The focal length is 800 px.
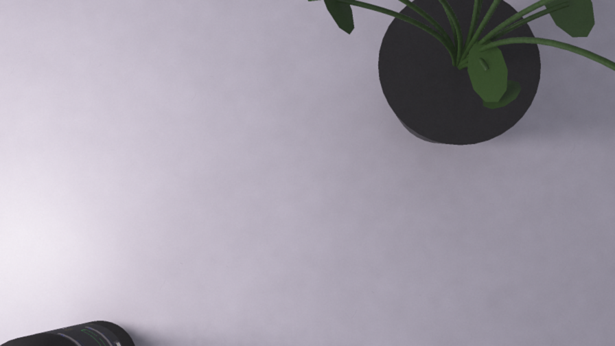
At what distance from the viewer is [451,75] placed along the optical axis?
2.229ft

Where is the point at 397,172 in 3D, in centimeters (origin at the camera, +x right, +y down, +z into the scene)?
(9.0, 0.0, 79.7)

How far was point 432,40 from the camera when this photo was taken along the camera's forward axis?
0.684m

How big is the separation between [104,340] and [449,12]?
41.3 cm

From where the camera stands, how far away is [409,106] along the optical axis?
678mm

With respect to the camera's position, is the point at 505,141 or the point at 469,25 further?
the point at 505,141

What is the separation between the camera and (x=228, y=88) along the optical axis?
2.668 ft

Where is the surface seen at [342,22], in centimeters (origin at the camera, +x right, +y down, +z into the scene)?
(2.5, -10.8, 57.3)

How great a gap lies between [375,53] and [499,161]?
165 mm

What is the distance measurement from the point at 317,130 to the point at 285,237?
113 mm

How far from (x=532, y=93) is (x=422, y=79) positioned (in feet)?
0.307

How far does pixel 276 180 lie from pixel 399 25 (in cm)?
20.8

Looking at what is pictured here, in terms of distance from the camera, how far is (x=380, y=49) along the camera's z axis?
2.246 feet

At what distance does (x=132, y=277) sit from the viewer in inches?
31.28

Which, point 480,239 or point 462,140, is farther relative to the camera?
point 480,239

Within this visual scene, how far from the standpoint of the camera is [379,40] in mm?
813

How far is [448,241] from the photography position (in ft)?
2.581

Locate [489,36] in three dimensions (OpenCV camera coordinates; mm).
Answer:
(134, -100, 584)

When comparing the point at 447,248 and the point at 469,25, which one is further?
the point at 447,248

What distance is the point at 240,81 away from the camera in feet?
2.670

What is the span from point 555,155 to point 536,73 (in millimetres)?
144
